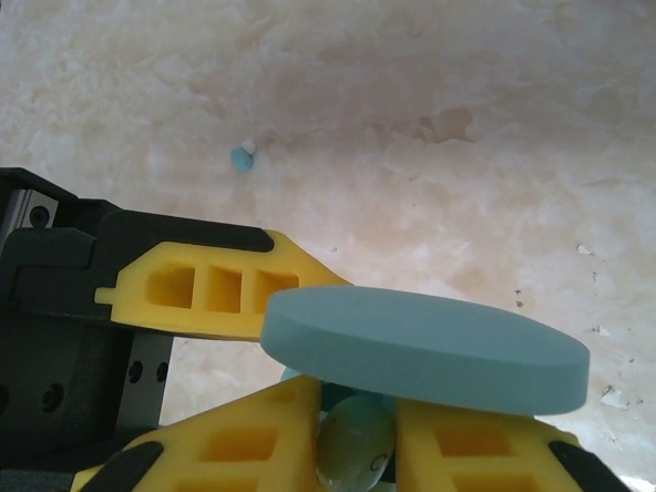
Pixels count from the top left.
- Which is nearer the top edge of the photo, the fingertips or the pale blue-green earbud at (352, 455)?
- The fingertips
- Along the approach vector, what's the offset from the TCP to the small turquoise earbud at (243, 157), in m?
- 0.287 metres
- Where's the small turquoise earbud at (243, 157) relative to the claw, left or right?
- Left
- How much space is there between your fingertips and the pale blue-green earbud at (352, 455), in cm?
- 1.3 centimetres
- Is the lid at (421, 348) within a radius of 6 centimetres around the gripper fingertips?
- Yes
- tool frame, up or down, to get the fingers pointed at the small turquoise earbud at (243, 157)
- Down
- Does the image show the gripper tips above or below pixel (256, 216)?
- Below
